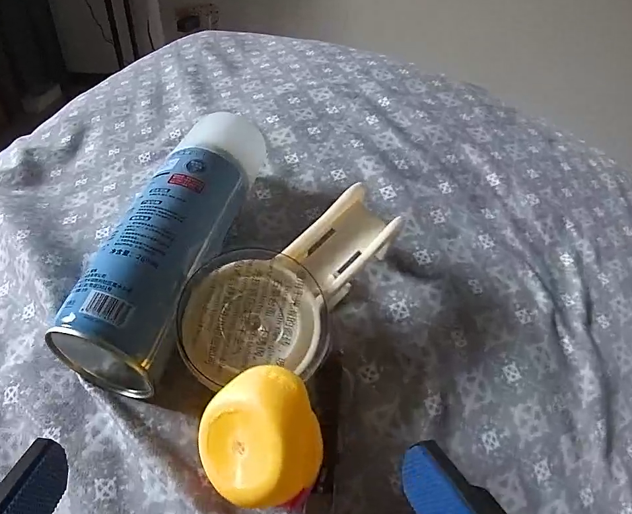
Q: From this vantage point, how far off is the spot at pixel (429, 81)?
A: 37.7 cm.
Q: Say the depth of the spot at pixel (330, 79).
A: 36.8 cm.
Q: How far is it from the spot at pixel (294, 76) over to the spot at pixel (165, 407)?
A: 33.2 cm.
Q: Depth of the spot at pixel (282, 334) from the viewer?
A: 15.6 cm.
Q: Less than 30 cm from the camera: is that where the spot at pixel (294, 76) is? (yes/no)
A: No.
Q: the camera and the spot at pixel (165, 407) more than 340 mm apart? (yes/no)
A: No.
